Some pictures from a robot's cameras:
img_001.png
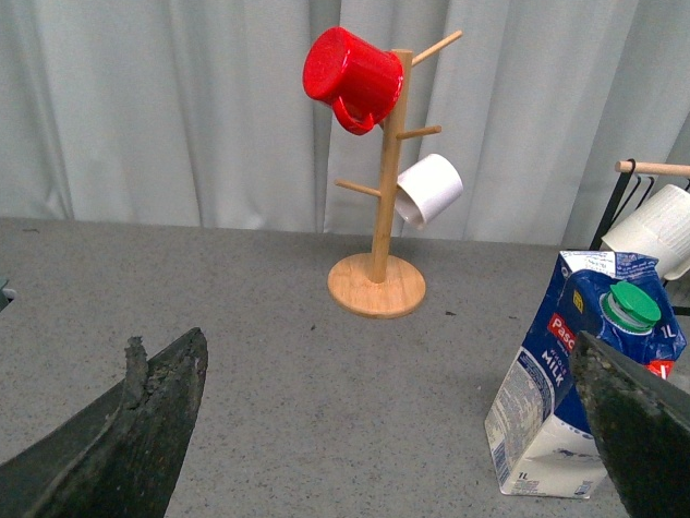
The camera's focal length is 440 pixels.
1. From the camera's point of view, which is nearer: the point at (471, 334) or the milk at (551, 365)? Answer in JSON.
{"result": "milk at (551, 365)"}
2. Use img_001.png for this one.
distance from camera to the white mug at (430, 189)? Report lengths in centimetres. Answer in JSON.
{"result_cm": 49.6}
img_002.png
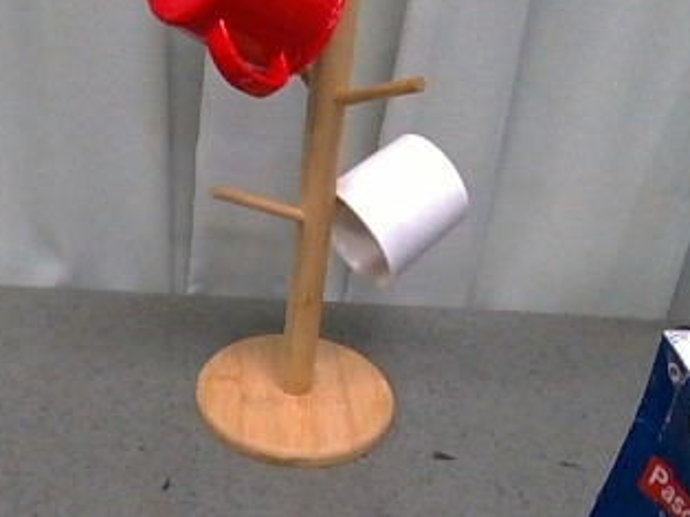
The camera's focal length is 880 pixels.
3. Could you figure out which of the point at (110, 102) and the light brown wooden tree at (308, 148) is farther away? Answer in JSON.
{"result": "point at (110, 102)"}
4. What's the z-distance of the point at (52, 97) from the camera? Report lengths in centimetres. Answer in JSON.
{"result_cm": 60.3}
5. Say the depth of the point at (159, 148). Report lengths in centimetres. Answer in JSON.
{"result_cm": 62.9}
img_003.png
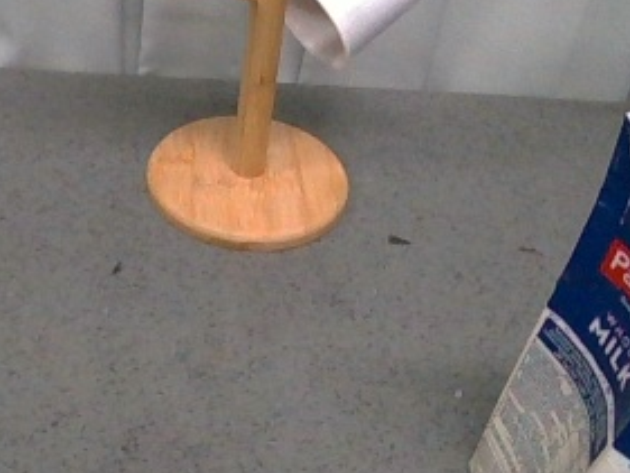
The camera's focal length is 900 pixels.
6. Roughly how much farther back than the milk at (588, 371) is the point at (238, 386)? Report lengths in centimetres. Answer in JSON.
{"result_cm": 9.9}
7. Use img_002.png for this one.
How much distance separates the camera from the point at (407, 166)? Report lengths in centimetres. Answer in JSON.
{"result_cm": 52.0}
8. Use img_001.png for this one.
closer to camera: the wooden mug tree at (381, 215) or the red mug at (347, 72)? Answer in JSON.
{"result": "red mug"}
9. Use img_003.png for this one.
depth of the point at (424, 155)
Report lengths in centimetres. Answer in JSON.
{"result_cm": 64.2}
